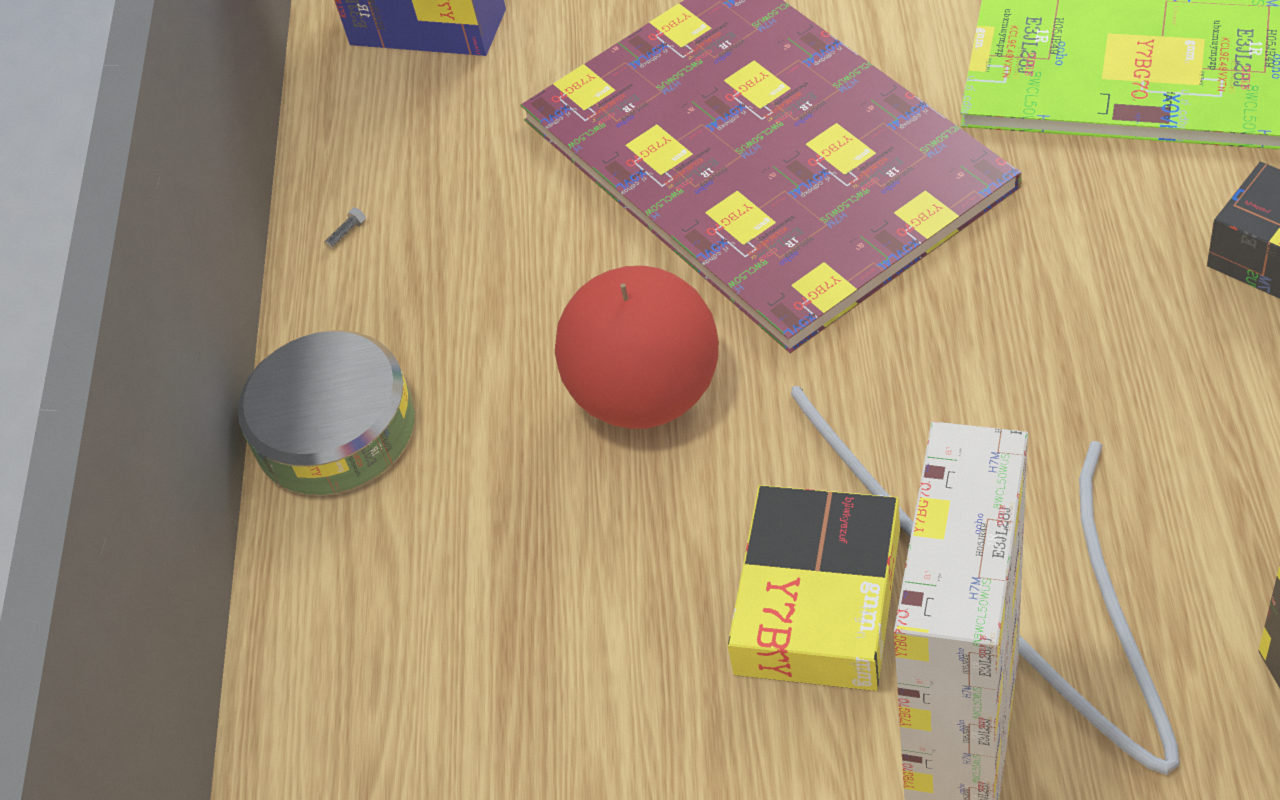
Operator: Give me the range from the camera to the spot at (1156, 349). In centimeters, please.
Robot: 94.0 centimeters.
Operator: Which is further into the scene, the box at (961, 613) or the book at (770, 158)?
Robot: The book.
Operator: How far does the camera sit from the spot at (382, 565) in centimeters?
Robot: 92.7 centimeters.
Operator: Say how far the book at (770, 158) is from the box at (961, 613). In centimeters, please.
Robot: 42.6 centimeters.
